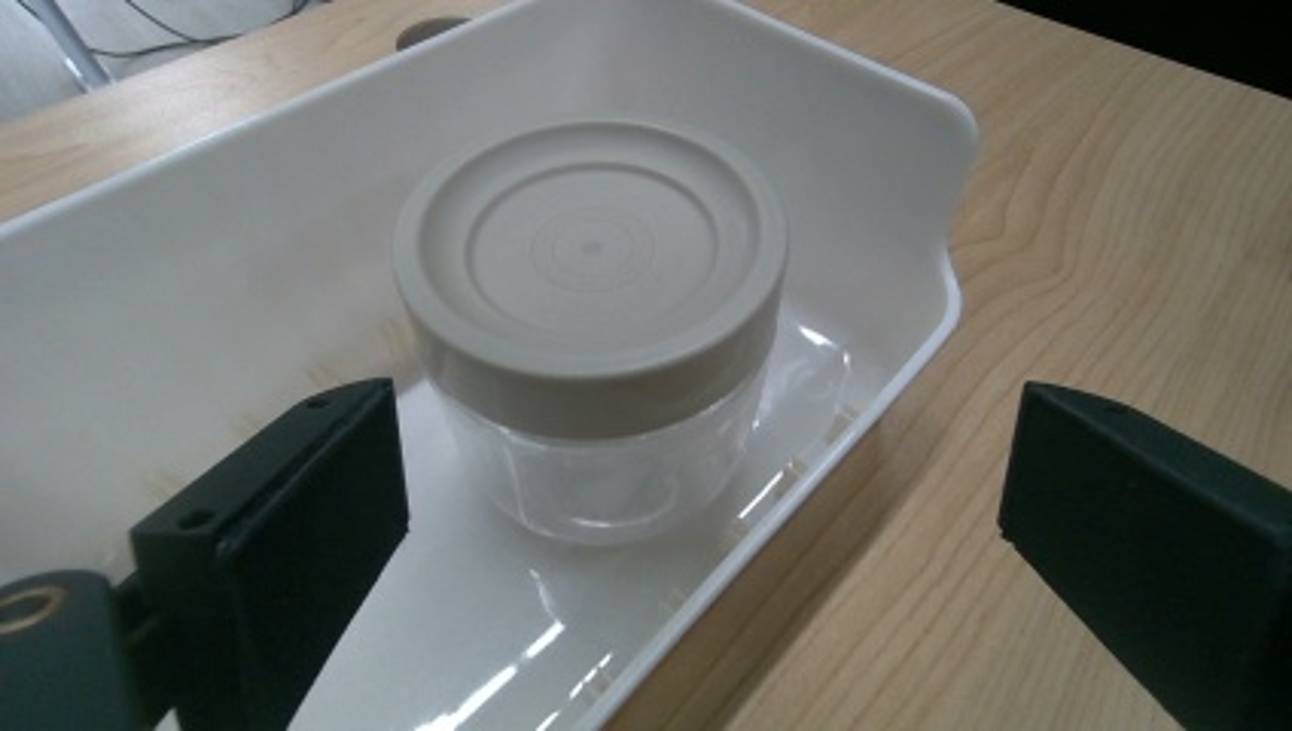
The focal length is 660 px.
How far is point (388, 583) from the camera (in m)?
0.181
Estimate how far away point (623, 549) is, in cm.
18.7
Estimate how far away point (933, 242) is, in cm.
17.9
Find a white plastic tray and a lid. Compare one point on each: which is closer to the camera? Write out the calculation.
White plastic tray: at (199, 300), depth: about 16.4 cm
Lid: at (589, 236), depth: about 13.9 cm
Comparison: 13.9 < 16.4
Answer: lid
